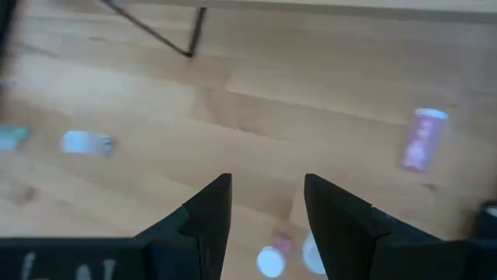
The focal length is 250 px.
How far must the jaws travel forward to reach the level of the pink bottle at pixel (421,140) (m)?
The pink bottle at pixel (421,140): 0.145 m.
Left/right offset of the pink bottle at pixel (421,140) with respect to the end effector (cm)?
Roughly 16.9 cm right.
